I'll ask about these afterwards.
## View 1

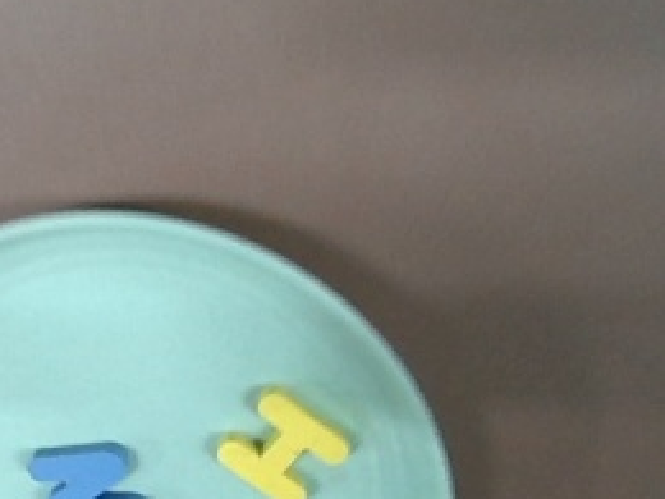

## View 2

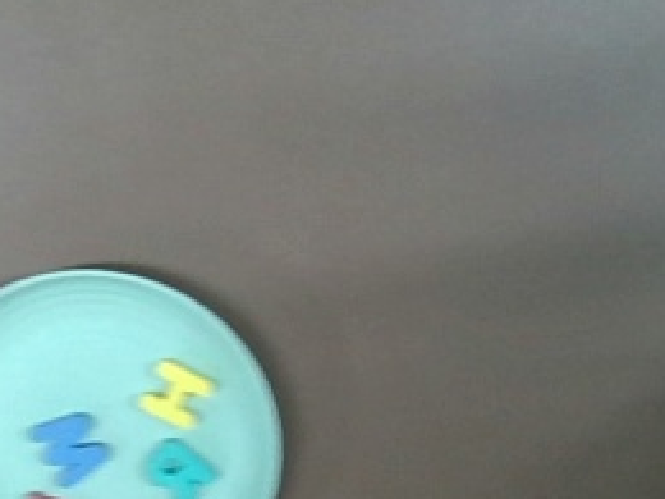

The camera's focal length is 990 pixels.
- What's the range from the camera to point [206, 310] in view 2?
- roughly 0.502 meters
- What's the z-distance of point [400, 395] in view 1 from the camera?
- roughly 0.287 meters
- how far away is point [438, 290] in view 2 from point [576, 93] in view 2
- roughly 0.121 meters
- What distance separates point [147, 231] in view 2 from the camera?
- roughly 0.519 meters
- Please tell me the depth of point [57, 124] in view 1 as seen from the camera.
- roughly 0.284 meters
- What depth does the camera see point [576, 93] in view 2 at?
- roughly 0.546 meters
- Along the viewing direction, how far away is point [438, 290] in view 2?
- roughly 0.549 meters
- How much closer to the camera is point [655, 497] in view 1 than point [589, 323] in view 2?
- 0.240 meters
